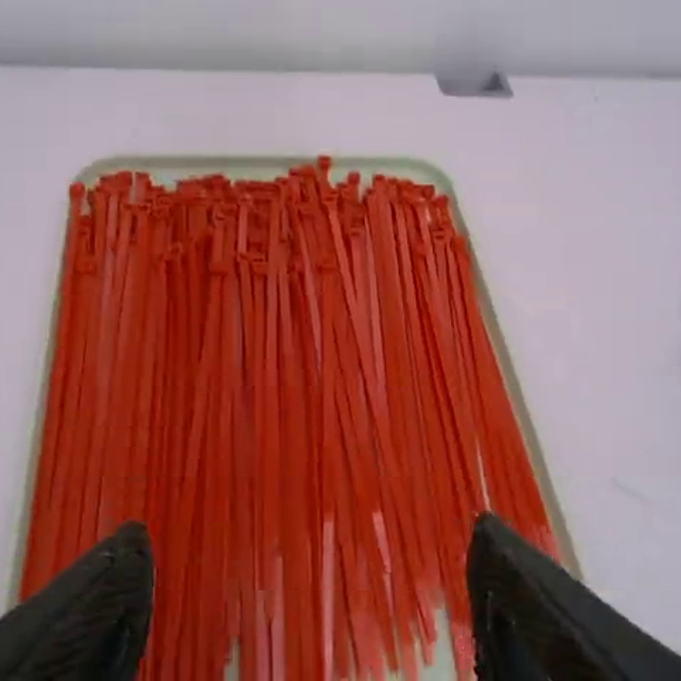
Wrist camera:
The fingertips would come level with the pale green tray @ 490,312 after a forward move of 25 cm.
Horizontally, the pale green tray @ 490,312 is offset from the gripper to the right.
